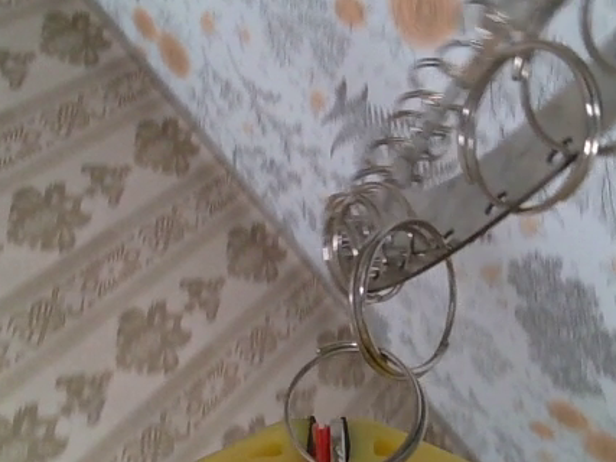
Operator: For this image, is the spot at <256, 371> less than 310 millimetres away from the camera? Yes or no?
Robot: No.
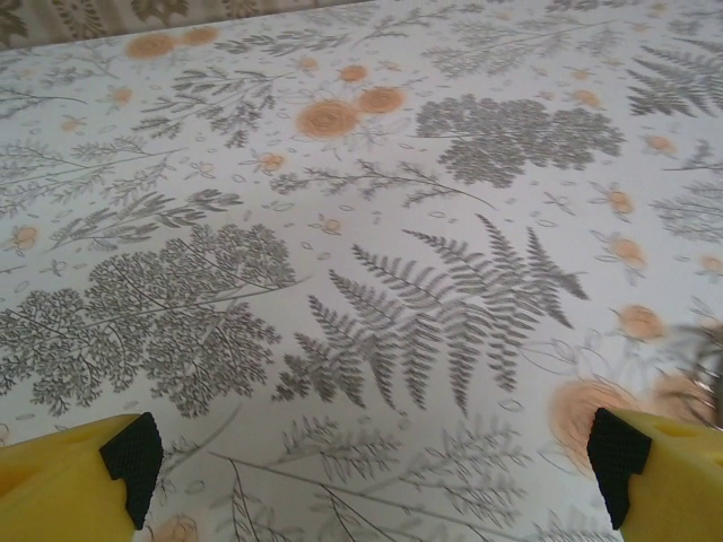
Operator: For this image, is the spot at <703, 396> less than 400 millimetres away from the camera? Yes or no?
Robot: Yes.
